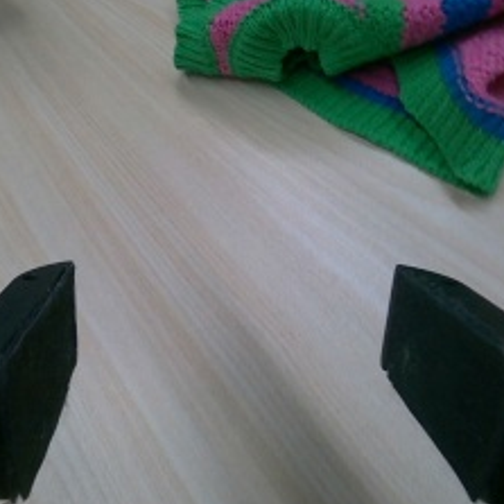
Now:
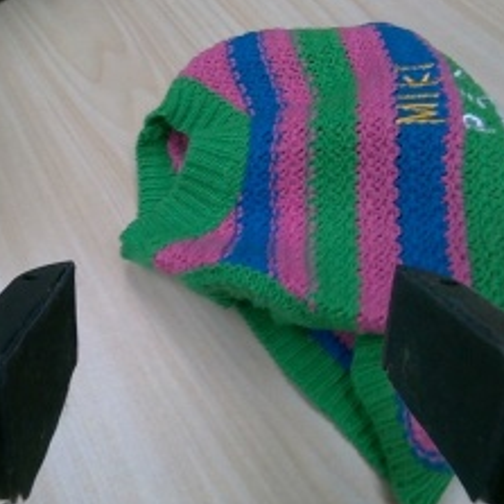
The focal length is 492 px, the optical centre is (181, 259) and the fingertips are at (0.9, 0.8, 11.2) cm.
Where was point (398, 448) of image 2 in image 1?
[454, 133]
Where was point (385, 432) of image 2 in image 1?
[441, 131]
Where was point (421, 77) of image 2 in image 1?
out of view
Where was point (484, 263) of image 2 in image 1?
out of view
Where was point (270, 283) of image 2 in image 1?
out of view
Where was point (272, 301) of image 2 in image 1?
[324, 20]
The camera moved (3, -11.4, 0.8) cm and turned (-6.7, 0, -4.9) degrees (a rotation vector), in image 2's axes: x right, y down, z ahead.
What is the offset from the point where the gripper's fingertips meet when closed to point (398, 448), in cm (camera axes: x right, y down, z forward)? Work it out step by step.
Same point in image 1: (454, 133)
Lens distortion: small
Corrected for the turn = (454, 133) rotated by (6.7, 0, 4.9) degrees = (476, 95)
Disparity in y = 95 - 448 = -353 px
Pixels from centre = 95 - 259 = -164 px
Depth = (focal length · move down - pixels from centre · move ahead) / disparity = (492 · (-11.4) - (-164) · 0.8) / (-353) = (-5608.8 - (-131.2)) / (-353) = -5477.6 / (-353) = 15.5 cm
Right of the camera = (x - centre x) · depth / focal length = (398 - 181) · 15.5 / 492 = 6.8 cm
Down from the camera = (y - centre y) · depth / focal length = (448 - 259) · 15.5 / 492 = 6.0 cm
From the fingertips = (right, down, depth) - fingertips = (6.8, 6.0, 15.5) - (0.9, 0.8, 11.2) = (5.9, 5.2, 4.3) cm
Between the fingers? no
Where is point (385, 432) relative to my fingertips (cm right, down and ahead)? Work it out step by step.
Same point in image 1: (441, 131)
Lens distortion: small
Corrected for the turn = (441, 131) rotated by (6.7, 0, 4.9) degrees = (463, 91)
Disparity in y = 91 - 432 = -341 px
Pixels from centre = 91 - 259 = -168 px
Depth = (focal length · move down - pixels from centre · move ahead) / disparity = (492 · (-11.4) - (-168) · 0.8) / (-341) = (-5608.8 - (-134.4)) / (-341) = -5474.4 / (-341) = 16.1 cm
Right of the camera = (x - centre x) · depth / focal length = (385 - 181) · 16.1 / 492 = 6.7 cm
Down from the camera = (y - centre y) · depth / focal length = (432 - 259) · 16.1 / 492 = 5.7 cm
From the fingertips = (right, down, depth) - fingertips = (6.7, 5.7, 16.1) - (0.9, 0.8, 11.2) = (5.8, 4.9, 4.9) cm
Between the fingers? no
